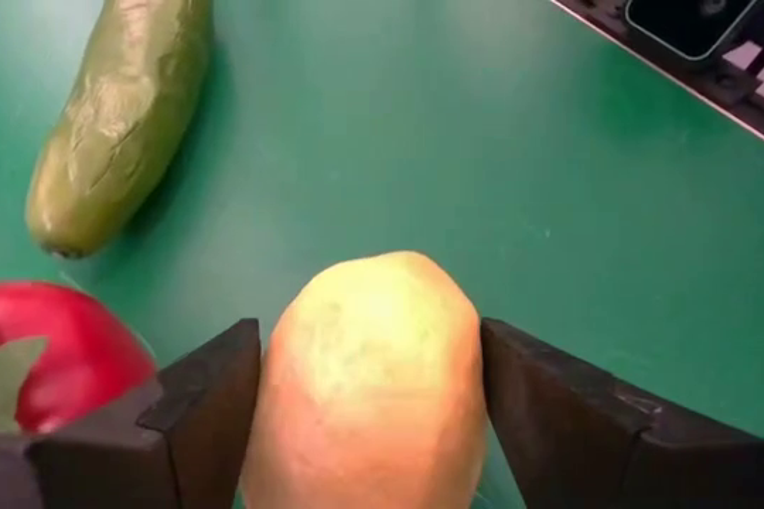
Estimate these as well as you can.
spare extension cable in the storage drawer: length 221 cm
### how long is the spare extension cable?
The spare extension cable is 221 cm long.

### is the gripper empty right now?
No, it's holding a rounded yellow-orange object.

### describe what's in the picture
Dark gripper jaws hold a rounded yellow-orange object over a green surface, with a long green cucumber-like item and a shiny red round item on the left and part of some dark hardware at top right.

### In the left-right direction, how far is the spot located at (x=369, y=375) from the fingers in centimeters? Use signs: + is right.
-0.2

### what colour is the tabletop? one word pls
Green

